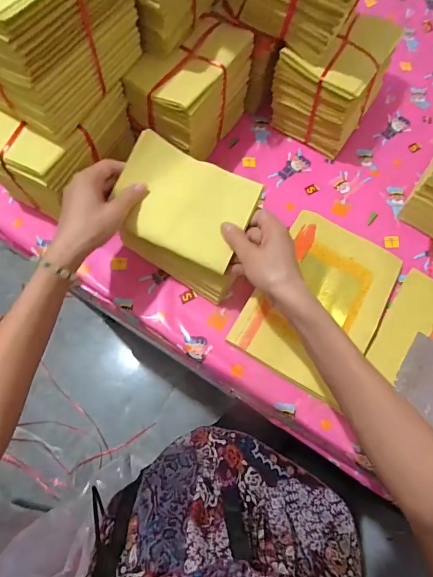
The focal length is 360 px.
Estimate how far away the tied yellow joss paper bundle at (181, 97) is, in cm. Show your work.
Opposite edges: (227, 22), (167, 140)
Actual size ~ 19.3 cm
Size in pixels = sqrt((227 - 167)**2 + (140 - 22)**2) = 132 px
Distance from the camera = focal length * actual size / size in pixels = 360 * 19.3 / 132 = 52.6 cm
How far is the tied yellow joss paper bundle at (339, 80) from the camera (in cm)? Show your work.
Opposite edges: (364, 14), (300, 141)
Actual size ~ 22.4 cm
Size in pixels = sqrt((364 - 300)**2 + (141 - 14)**2) = 142 px
Distance from the camera = focal length * actual size / size in pixels = 360 * 22.4 / 142 = 56.8 cm
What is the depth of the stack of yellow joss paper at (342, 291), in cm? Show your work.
Opposite edges: (366, 239), (284, 378)
Actual size ~ 22.0 cm
Size in pixels = sqrt((366 - 284)**2 + (378 - 239)**2) = 161 px
Distance from the camera = focal length * actual size / size in pixels = 360 * 22.0 / 161 = 49.2 cm
